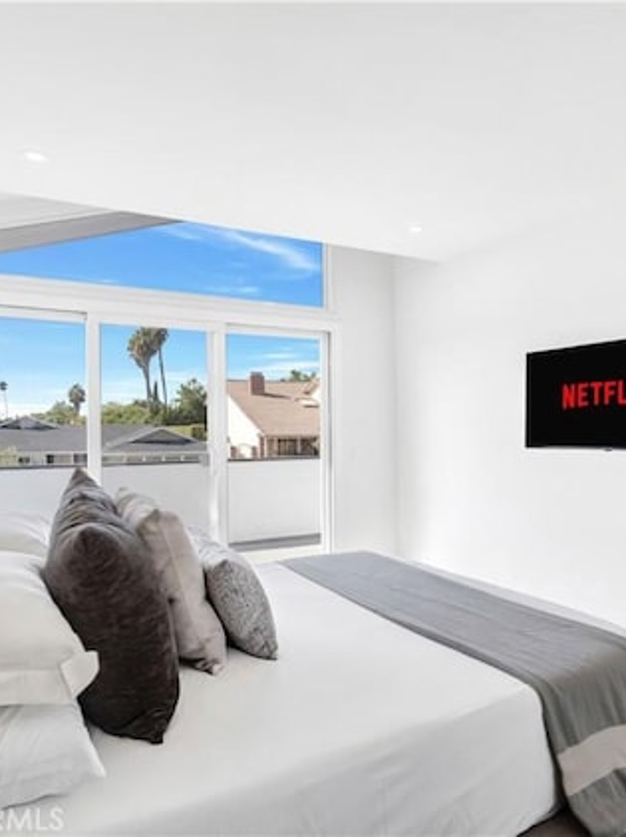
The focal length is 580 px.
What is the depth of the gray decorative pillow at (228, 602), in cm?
157.5
